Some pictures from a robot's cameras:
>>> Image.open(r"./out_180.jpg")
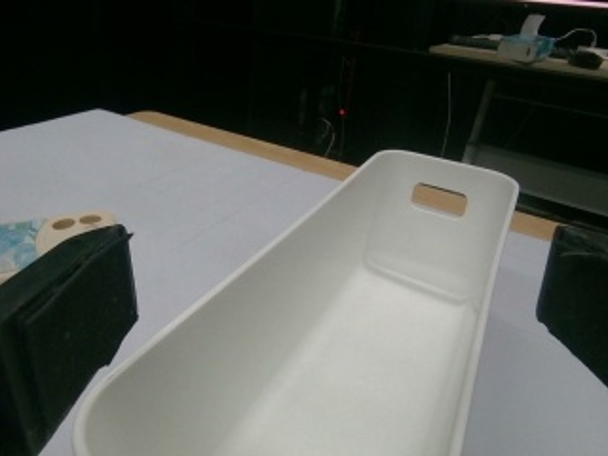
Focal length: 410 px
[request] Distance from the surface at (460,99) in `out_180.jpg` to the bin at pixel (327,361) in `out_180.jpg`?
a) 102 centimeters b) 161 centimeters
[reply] b)
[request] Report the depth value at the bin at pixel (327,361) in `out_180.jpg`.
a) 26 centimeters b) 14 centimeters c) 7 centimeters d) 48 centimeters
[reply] a)
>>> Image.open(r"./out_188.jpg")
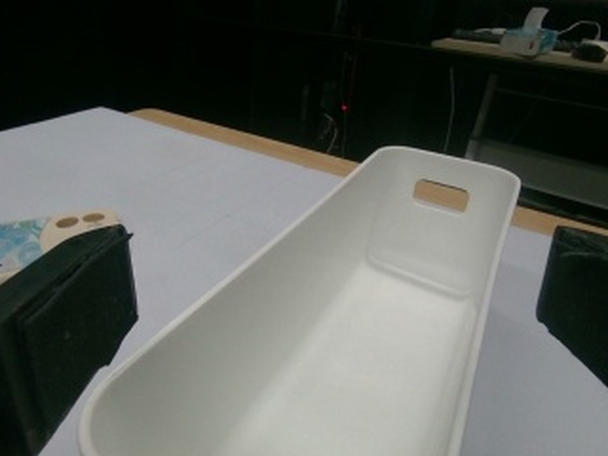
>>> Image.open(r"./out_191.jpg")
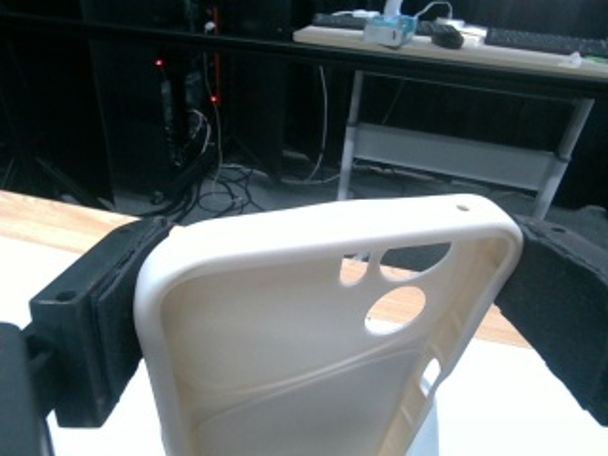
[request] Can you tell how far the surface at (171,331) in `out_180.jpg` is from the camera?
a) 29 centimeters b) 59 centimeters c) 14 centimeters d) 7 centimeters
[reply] c)
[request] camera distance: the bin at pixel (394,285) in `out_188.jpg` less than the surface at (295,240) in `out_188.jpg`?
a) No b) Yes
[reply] a)
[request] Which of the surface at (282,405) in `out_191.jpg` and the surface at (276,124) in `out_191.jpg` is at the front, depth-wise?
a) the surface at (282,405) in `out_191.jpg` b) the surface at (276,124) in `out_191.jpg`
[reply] a)
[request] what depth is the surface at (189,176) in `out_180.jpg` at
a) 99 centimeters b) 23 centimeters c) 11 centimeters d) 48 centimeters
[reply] d)
